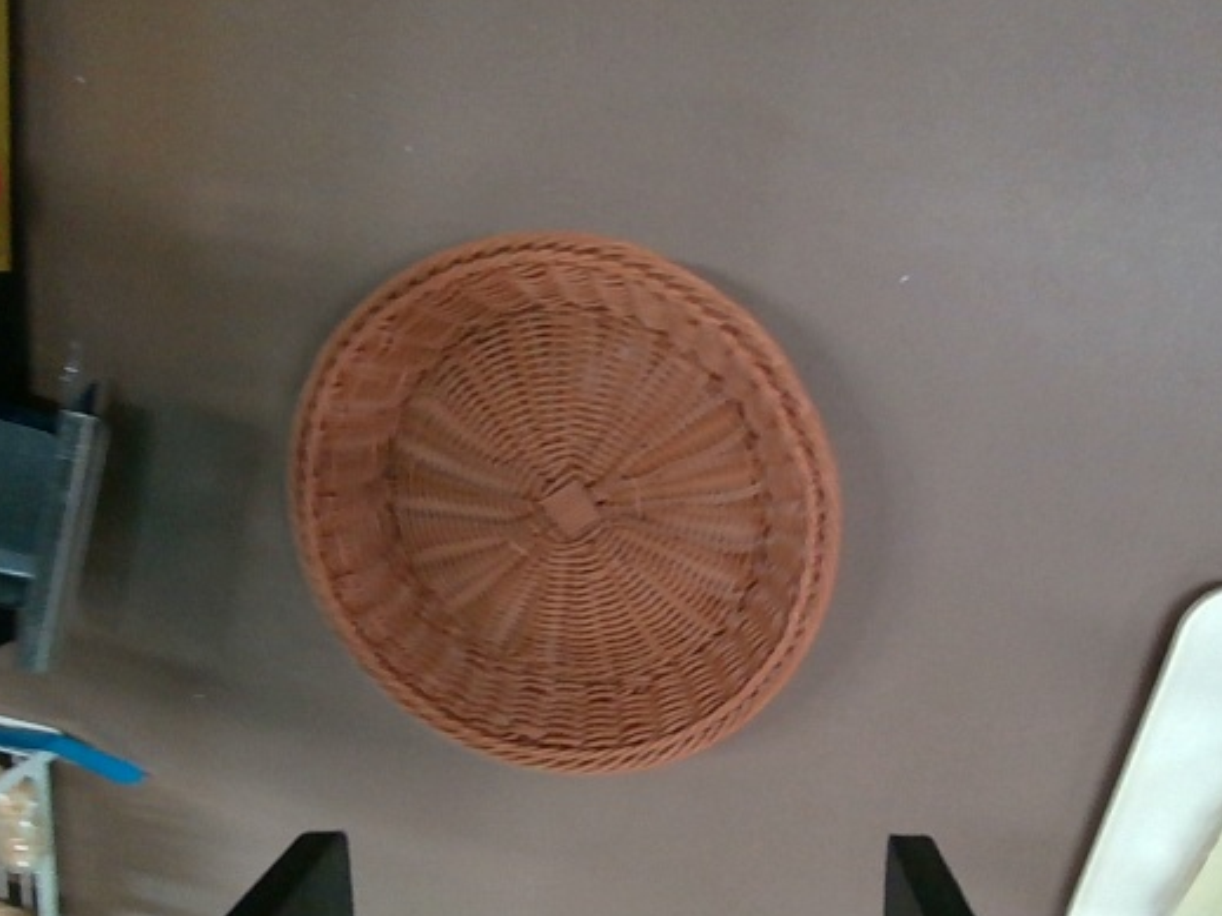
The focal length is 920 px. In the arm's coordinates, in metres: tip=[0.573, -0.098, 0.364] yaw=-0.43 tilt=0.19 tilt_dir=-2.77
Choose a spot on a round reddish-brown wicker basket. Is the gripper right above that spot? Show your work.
Round reddish-brown wicker basket: pixel (563, 486)
Spot straight below the gripper: (752, 463)
Gap right in the picture ≈ -0.103 m
Gap up in the picture ≈ -0.014 m
Picture right, in the arm's axes = (cos(yaw), sin(yaw)) = (cos(-0.43), sin(-0.43)) = (0.909, -0.417)
Picture up, in the arm's axes = (-sin(yaw), cos(yaw)) = (0.417, 0.909)
Move = gap right · picture right + gap up · picture up = -0.103 · (0.909, -0.417) + (-0.014) · (0.417, 0.909) = (-0.099, 0.030) m
New position = tip + move = (0.573, -0.098) + (-0.099, 0.030) = (0.474, -0.068) m
Distance to move = √((-0.099)² + 0.030²) = 0.103 m
Lined up (within 0.02 m)? 0.103 ≥ 0.02, so no
